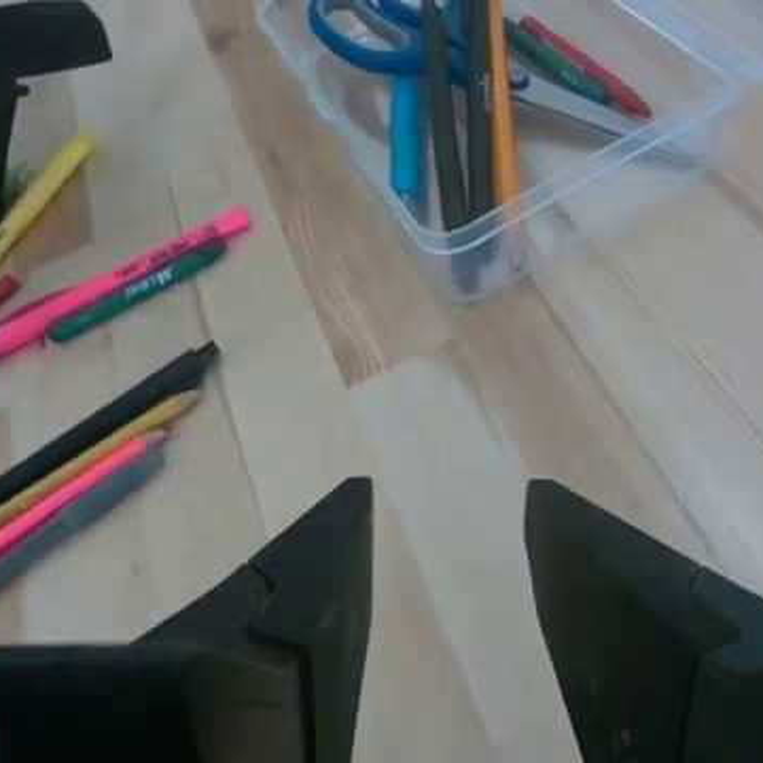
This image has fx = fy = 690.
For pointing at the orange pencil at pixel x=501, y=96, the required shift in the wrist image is up.
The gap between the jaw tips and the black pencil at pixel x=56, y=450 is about 8.4 inches.
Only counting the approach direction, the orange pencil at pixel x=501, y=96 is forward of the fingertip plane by 8.2 inches.
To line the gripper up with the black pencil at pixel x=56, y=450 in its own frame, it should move 5.5 inches left and 2.4 inches down.
